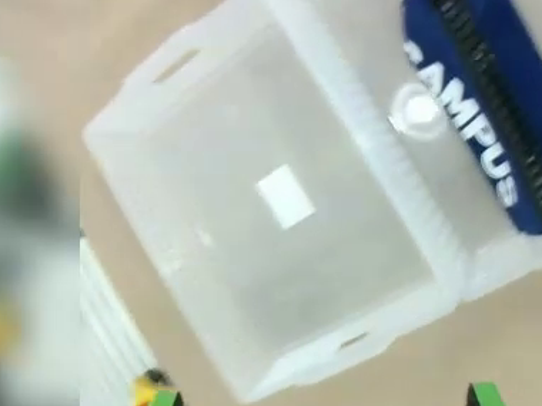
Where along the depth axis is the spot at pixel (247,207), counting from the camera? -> about 0.481 metres
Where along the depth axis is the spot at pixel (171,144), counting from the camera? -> about 0.505 metres
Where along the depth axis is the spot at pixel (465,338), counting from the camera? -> about 0.418 metres
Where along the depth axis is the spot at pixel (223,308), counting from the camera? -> about 0.473 metres
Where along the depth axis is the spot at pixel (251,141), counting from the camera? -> about 0.470 metres
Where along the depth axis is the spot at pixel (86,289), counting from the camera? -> about 0.759 metres
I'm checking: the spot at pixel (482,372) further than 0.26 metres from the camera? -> yes
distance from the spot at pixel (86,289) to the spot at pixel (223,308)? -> about 0.375 metres
